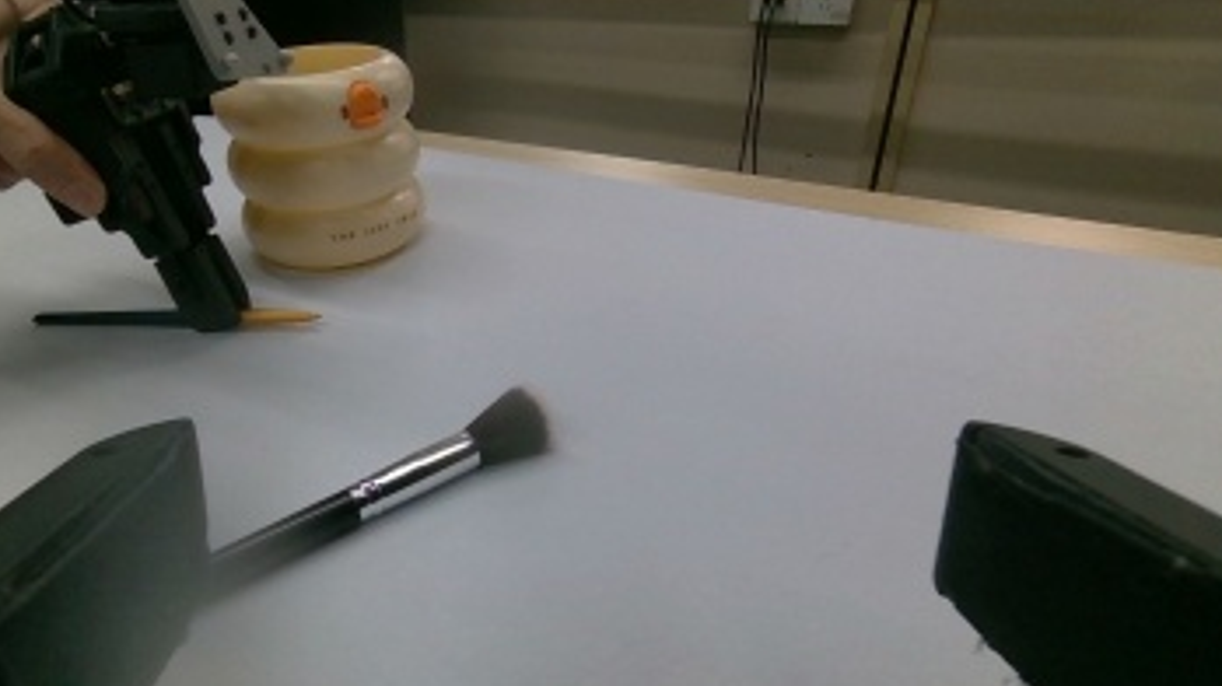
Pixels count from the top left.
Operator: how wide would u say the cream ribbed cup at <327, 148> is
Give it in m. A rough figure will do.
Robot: 0.10
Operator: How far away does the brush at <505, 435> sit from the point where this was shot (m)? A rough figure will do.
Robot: 0.26
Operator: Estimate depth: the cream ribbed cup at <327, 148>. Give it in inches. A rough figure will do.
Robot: 15
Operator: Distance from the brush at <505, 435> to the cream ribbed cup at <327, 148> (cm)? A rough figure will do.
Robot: 19
